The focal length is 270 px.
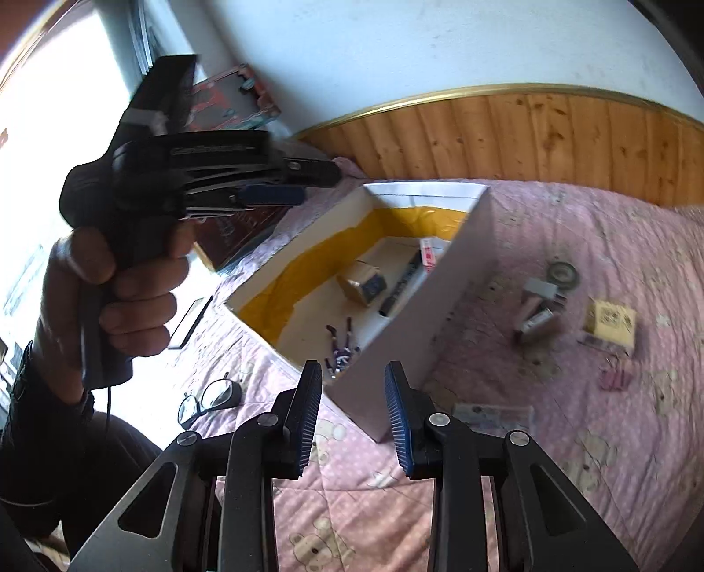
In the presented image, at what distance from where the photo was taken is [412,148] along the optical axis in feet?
2.104

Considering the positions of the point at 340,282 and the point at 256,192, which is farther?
the point at 340,282

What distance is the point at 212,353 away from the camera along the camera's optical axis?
1.550ft

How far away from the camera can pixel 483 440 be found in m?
0.069

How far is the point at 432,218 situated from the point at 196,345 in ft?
1.754

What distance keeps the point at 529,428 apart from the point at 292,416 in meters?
0.230

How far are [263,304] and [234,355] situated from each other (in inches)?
5.62

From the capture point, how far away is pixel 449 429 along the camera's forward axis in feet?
0.232

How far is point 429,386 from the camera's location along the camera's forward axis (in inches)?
10.66

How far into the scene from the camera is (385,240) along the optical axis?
0.503 m

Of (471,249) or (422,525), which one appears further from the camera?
(471,249)

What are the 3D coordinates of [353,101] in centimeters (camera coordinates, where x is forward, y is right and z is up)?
(63.0, 0.3, 56.4)

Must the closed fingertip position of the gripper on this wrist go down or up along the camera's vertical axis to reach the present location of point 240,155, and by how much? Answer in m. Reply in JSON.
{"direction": "up", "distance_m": 0.103}

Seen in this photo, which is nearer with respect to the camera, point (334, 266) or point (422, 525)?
point (422, 525)

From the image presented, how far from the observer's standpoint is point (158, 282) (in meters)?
0.130

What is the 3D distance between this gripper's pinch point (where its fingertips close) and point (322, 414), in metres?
0.196

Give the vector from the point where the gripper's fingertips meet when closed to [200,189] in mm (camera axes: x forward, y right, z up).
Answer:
(1, -89, 100)

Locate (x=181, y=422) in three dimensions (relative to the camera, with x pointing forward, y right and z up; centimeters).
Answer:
(34.4, -27.7, -20.3)

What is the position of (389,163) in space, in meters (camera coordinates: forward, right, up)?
(0.727, 0.111, 0.399)

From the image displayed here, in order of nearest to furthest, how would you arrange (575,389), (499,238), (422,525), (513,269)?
(422,525), (575,389), (513,269), (499,238)

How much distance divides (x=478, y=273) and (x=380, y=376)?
19.5 cm

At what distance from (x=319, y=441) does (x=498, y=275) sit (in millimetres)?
316

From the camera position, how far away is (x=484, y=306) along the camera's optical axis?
0.316 m

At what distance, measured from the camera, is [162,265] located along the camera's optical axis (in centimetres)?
13.2

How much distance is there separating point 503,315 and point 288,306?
0.299 metres

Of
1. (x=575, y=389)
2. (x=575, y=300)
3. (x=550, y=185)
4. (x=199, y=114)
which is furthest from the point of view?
(x=199, y=114)

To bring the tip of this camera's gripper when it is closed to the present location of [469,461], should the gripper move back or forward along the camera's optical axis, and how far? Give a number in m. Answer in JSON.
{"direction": "back", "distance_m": 0.073}
